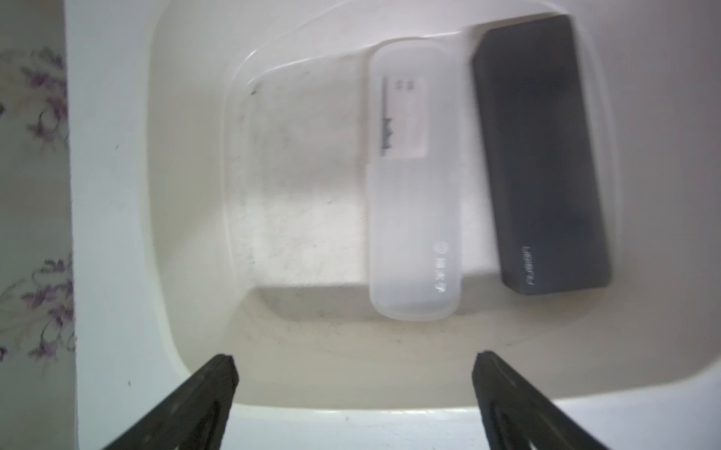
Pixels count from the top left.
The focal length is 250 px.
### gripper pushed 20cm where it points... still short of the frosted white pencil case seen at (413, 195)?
nope

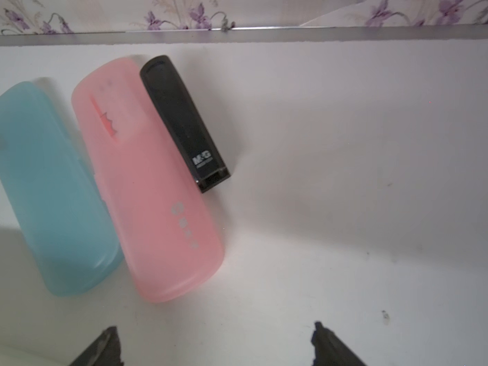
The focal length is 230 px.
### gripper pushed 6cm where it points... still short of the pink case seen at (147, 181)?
yep

